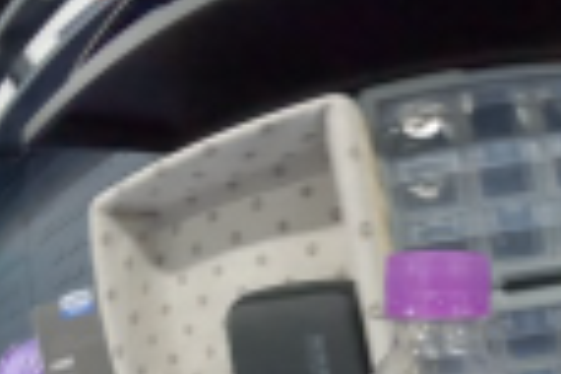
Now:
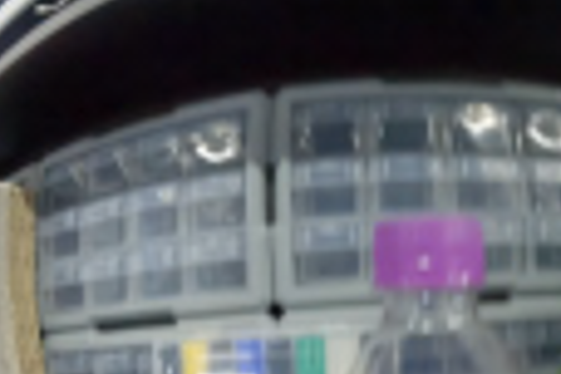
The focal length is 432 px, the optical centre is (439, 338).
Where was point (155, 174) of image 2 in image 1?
out of view
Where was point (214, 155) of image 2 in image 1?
out of view
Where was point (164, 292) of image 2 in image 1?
out of view
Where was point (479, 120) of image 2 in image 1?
out of view
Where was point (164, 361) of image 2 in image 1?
out of view
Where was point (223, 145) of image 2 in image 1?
out of view
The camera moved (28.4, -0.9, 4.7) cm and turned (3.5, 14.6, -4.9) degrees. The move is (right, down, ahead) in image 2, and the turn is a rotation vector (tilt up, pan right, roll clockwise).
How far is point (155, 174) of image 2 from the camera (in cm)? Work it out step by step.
In image 1: out of view, so can't triangulate
Estimated depth ~ 28.7 cm
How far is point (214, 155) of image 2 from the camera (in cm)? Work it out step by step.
In image 1: out of view, so can't triangulate
Estimated depth ~ 29.2 cm
